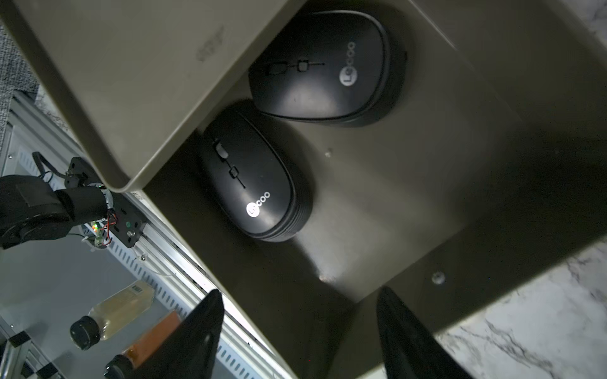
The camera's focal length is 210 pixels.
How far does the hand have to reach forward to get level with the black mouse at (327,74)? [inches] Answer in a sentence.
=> The forward offset of the black mouse at (327,74) from the gripper's fingertips along the gripper's pointing direction is 3.3in.
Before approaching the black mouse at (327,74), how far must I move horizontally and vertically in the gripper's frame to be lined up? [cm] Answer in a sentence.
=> In the gripper frame, pointing the fingers straight at the black mouse at (327,74) calls for a shift of 1.8cm to the right and 8.6cm up.
